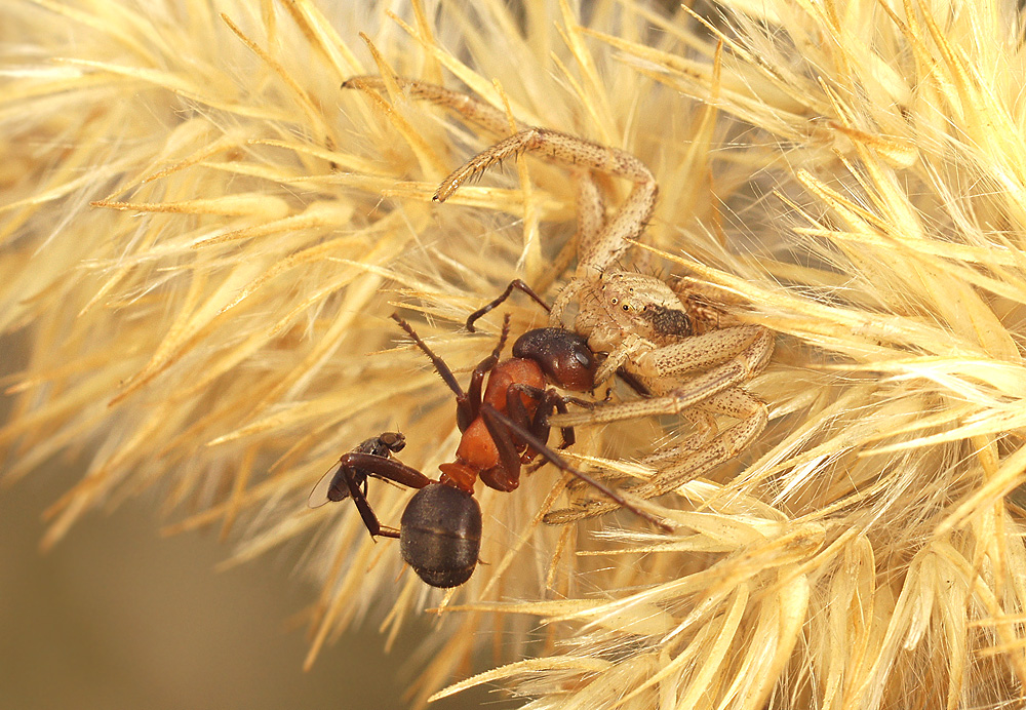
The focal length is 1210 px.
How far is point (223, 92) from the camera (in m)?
0.031
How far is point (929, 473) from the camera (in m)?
0.027
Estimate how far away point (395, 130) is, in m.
0.030
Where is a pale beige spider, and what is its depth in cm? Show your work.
Pixel: (626, 308)
Endpoints: (413, 80), (727, 459)
Size in pixels = √((727 − 413)² + (459 − 80)²) = 492 px
Physical size ≈ 1.2 cm
Distance = focal length × physical size / size in pixels = 1210 × 1.2 / 492 = 3.0 cm
